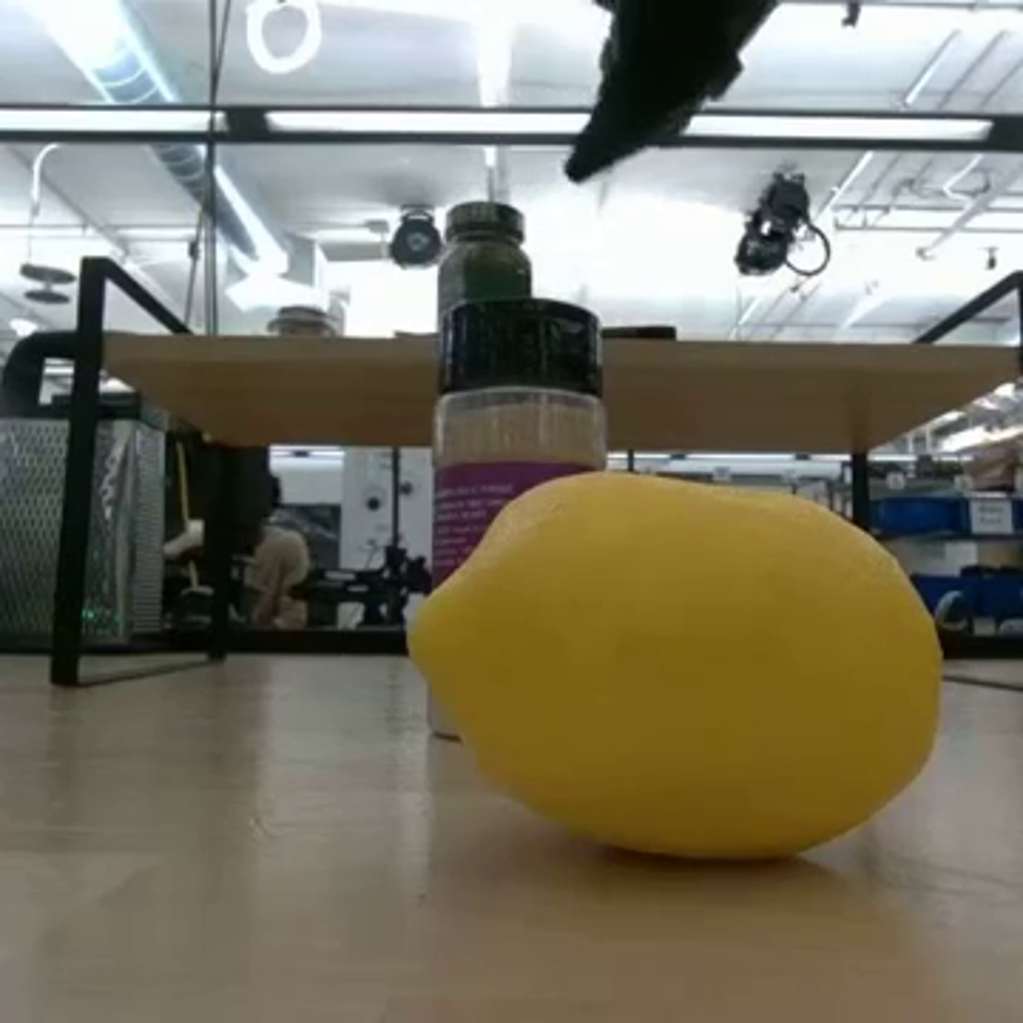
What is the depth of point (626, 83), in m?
0.454
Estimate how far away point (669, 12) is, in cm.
43.3
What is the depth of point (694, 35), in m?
0.435
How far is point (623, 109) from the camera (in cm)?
45.5
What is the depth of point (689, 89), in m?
0.448
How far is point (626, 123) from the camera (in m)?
0.457
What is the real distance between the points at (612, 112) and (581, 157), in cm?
2.6
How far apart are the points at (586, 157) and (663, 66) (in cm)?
5.6
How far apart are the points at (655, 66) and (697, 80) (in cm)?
2.4
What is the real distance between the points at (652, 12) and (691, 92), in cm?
4.0
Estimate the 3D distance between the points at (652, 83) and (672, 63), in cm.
1.3
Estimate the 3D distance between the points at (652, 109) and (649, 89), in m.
0.011
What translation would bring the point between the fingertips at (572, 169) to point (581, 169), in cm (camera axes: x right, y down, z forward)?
0.4, 0.1, -0.4
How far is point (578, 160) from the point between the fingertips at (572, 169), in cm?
0.6
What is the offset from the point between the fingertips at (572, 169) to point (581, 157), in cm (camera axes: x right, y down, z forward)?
0.4, -0.4, -0.5
